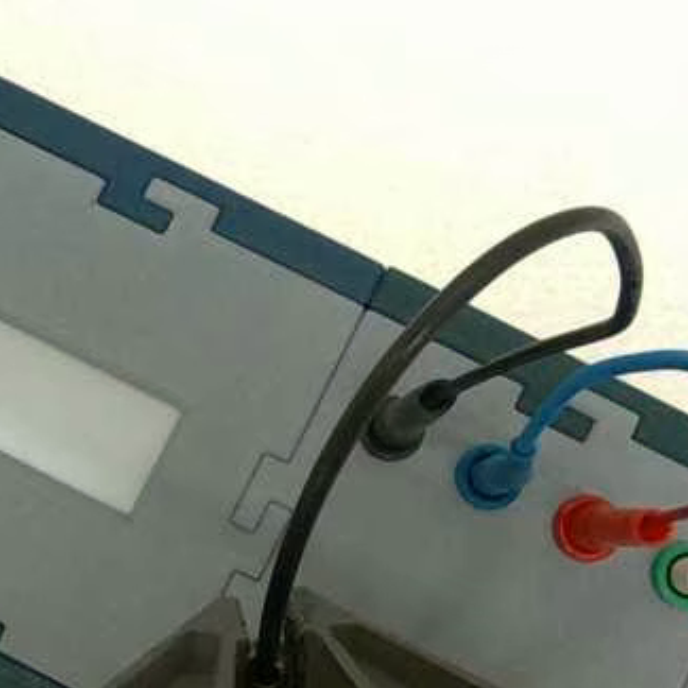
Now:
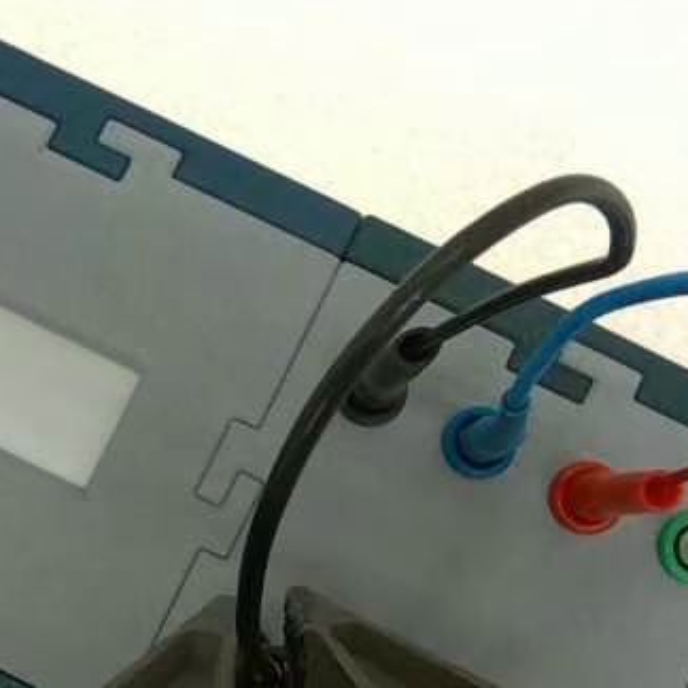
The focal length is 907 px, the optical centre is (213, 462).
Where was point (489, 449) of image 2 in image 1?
[498, 484]
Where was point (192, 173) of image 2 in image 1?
[228, 227]
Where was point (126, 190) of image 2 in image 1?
[168, 241]
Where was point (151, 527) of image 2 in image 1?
[190, 551]
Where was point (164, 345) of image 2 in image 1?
[202, 384]
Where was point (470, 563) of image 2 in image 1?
[479, 587]
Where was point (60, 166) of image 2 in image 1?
[108, 220]
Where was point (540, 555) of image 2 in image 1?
[544, 580]
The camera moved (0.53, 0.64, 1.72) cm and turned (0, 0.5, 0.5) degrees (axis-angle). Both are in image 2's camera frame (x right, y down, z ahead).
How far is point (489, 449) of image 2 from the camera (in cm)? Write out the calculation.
Same point in image 1: (498, 484)
Lens distortion: small
With the camera's turn undone = (498, 484) rotated by (0, -0.5, -0.5) degrees = (490, 481)
Parallax in y = 481 - 449 = 32 px
Pixels from centre = 481 - 462 = 19 px
Depth = (focal length * move down - pixels from centre * move ahead) / parallax = (907 * 0.64 - 19 * 1.72) / 32 = (580.48 - 32.68) / 32 = 547.8 / 32 = 17.1 cm
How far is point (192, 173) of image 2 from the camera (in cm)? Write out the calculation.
Same point in image 1: (228, 227)
Lens distortion: small
With the camera's turn undone = (228, 227) rotated by (0, -0.5, -0.5) degrees = (218, 227)
Parallax in y = 227 - 173 = 54 px
Pixels from centre = 227 - 462 = -235 px
Depth = (focal length * move down - pixels from centre * move ahead) / parallax = (907 * 0.64 - (-235) * 1.72) / 54 = (580.48 - (-404.2)) / 54 = 984.68 / 54 = 18.2 cm
